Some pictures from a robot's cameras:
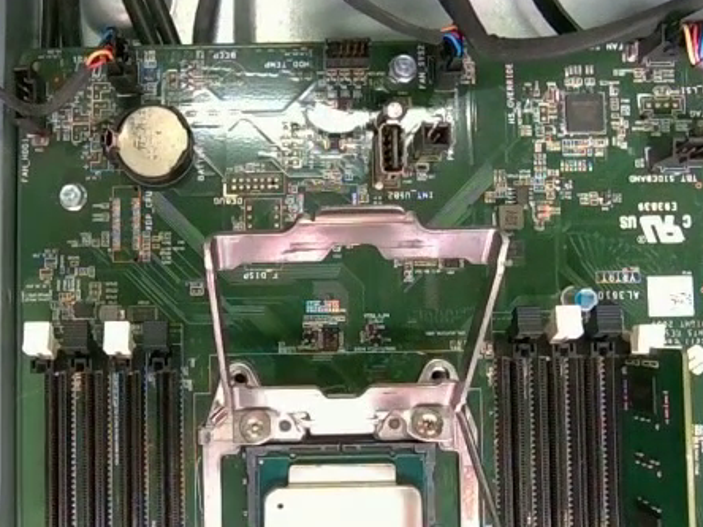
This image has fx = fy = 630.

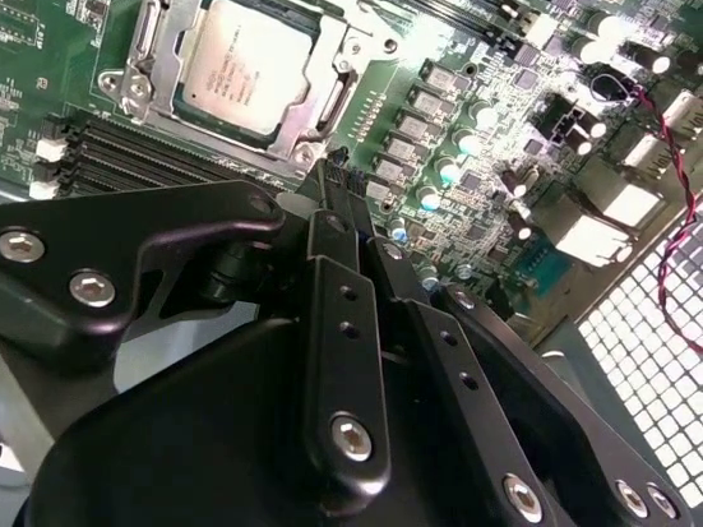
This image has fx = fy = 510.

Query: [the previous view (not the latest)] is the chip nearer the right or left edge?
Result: right
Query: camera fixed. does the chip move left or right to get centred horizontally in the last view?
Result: right
